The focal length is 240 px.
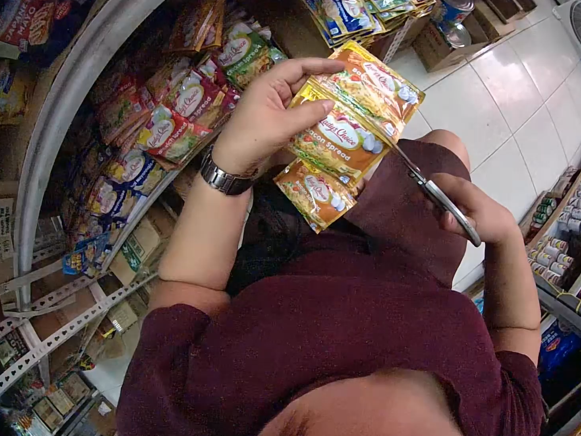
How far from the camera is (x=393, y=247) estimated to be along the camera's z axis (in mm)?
329

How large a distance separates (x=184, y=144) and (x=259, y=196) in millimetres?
170

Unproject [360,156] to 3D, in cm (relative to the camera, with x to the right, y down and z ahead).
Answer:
(7.0, -6.3, 23.5)

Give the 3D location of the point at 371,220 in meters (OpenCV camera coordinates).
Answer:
(0.124, 0.004, 0.359)

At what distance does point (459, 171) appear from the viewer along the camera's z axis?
363mm

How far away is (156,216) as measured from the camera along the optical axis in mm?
592

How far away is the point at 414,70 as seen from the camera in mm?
742

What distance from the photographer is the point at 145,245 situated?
602mm

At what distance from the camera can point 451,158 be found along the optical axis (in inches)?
14.42

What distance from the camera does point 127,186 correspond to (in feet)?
1.404

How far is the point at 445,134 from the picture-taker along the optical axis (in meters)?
0.381

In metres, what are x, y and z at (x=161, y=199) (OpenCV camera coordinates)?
(-0.344, -0.046, 0.579)

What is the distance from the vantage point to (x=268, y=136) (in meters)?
0.194
